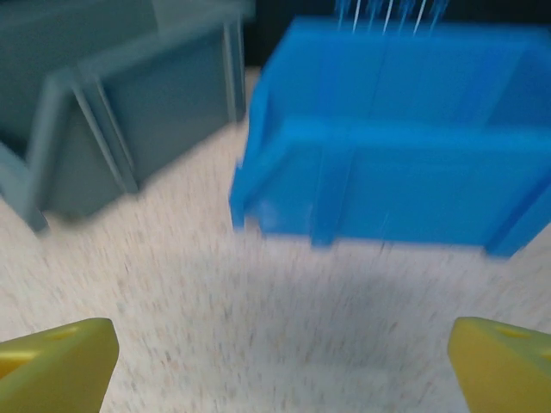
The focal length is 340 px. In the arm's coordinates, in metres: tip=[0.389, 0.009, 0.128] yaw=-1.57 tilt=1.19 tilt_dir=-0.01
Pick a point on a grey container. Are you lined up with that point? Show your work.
Grey container: at (112, 112)
Going straight down, the gripper lands: below the picture
Offset right in the picture ≈ -0.121 m
Offset up in the picture ≈ 0.179 m
Picture right, in the arm's axes = (cos(yaw), sin(yaw)) = (cos(-1.57), sin(-1.57)) = (0.001, -1.000)
Picture up, in the arm's axes = (-sin(yaw), cos(yaw)) = (1.000, 0.001)
Move = offset right * picture right + offset up * picture up = -0.121 * (0.001, -1.000) + 0.179 * (1.000, 0.001) = (0.179, 0.121) m
Target = tip + move = (0.389, 0.009) + (0.179, 0.121) = (0.568, 0.130) m
Distance to move = sqrt(0.179^2 + 0.121^2) = 0.216 m
Lined up (within 0.02 m)? 0.216 >= 0.02, so no
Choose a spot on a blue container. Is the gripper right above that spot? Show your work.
Blue container: at (396, 173)
Going straight down, the gripper lands: below the picture
Offset right in the picture ≈ 0.070 m
Offset up in the picture ≈ 0.114 m
Picture right, in the arm's axes = (cos(yaw), sin(yaw)) = (cos(-1.57), sin(-1.57)) = (0.001, -1.000)
Picture up, in the arm's axes = (-sin(yaw), cos(yaw)) = (1.000, 0.001)
Move = offset right * picture right + offset up * picture up = 0.070 * (0.001, -1.000) + 0.114 * (1.000, 0.001) = (0.114, -0.070) m
Target = tip + move = (0.389, 0.009) + (0.114, -0.070) = (0.503, -0.061) m
Distance to move = sqrt(0.114^2 + (-0.070)^2) = 0.134 m
Lined up (within 0.02 m)? 0.134 >= 0.02, so no
